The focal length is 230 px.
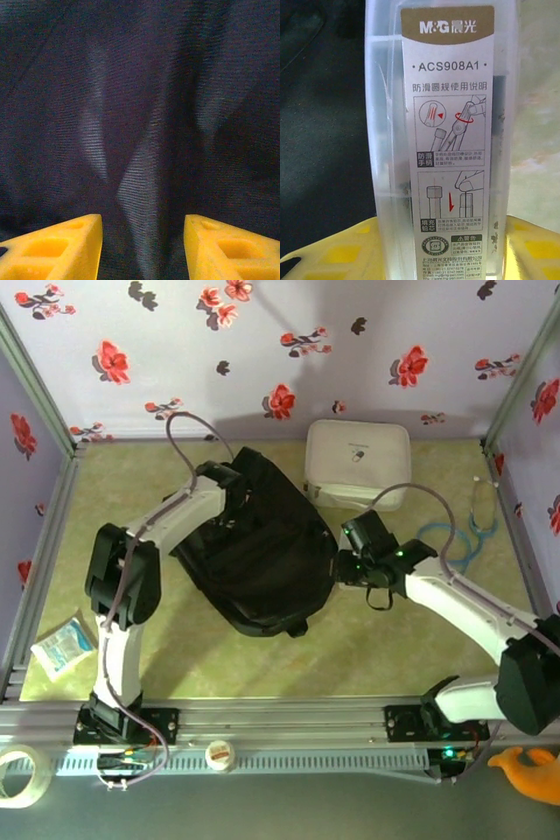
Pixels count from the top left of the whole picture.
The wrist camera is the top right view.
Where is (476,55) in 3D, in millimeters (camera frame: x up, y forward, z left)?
(24, 62, -16)

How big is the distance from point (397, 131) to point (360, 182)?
139 millimetres

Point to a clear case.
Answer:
(445, 146)

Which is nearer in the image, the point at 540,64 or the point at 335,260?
the point at 335,260

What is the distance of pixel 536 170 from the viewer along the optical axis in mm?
177

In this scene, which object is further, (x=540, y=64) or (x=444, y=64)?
(x=540, y=64)

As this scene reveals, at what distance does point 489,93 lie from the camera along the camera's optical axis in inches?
2.51

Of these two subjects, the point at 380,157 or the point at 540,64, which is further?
the point at 540,64

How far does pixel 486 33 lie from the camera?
0.199 feet

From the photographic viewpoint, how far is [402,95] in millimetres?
68

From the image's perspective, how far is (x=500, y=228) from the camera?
7.4 centimetres

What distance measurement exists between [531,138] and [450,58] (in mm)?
144

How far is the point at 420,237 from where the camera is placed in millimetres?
75

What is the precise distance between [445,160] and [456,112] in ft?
0.049

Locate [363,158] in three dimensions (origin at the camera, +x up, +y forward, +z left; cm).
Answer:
(-1.5, 19.3, 4.6)

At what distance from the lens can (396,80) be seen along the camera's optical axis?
0.068 metres

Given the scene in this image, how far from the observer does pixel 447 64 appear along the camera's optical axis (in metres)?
0.064

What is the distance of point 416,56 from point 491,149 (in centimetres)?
3.5
